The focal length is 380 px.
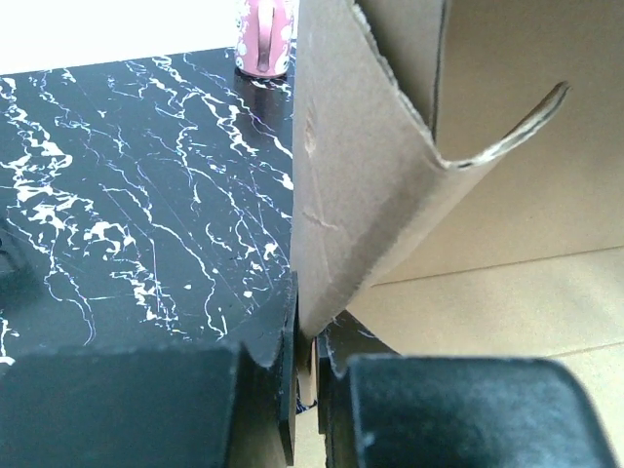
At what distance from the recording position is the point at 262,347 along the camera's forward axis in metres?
0.076

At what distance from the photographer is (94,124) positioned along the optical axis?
0.435m

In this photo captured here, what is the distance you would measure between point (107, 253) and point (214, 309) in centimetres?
10.7

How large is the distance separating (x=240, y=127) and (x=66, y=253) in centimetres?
25.5

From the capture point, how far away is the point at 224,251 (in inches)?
13.44

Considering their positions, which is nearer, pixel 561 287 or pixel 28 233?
pixel 561 287

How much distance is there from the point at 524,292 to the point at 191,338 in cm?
23.1

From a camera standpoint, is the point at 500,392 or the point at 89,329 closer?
the point at 500,392

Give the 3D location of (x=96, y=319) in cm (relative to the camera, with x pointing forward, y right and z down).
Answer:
(27.7, -16.0, 6.0)

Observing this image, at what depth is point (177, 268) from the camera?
0.319 meters

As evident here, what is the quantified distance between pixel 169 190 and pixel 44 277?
135 millimetres

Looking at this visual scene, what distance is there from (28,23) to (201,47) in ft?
0.783

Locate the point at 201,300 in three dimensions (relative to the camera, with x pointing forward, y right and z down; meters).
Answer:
(0.303, -0.089, 0.050)

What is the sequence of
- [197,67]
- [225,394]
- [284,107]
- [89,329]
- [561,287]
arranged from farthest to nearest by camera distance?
[197,67] → [284,107] → [89,329] → [561,287] → [225,394]

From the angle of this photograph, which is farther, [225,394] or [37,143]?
[37,143]

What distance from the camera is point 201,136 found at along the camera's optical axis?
456mm

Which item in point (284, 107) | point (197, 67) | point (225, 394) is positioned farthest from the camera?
point (197, 67)

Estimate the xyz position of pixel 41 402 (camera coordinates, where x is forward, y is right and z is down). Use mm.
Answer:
(31, -23, 14)

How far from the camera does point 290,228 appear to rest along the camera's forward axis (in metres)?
0.375

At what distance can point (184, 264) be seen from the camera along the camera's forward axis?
0.323 m

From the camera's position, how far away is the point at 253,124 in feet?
1.618

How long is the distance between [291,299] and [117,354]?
71mm

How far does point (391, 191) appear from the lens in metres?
0.053
